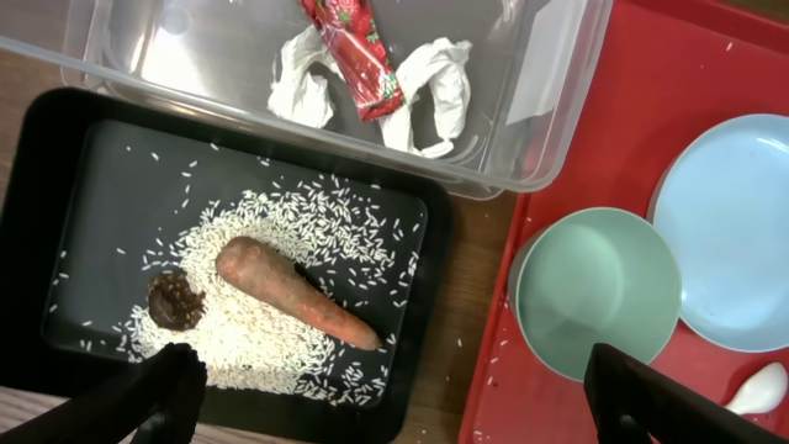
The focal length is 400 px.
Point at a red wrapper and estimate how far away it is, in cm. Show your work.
Location: (358, 56)
Edge pixels: (337, 62), (379, 39)
Apparent size = √((379 - 337)² + (62 - 39)²) = 48 px
Real size ≈ 3.2 cm
Distance from the camera = focal length × real size / apparent size = 400 × 3.2 / 48 = 26.7 cm
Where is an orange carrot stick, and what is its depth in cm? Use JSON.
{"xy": [296, 290], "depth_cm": 26.6}
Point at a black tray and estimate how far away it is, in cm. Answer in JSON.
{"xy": [74, 185], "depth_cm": 27.4}
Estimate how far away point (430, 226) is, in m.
0.30
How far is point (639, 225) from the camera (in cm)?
27.3
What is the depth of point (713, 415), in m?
0.06
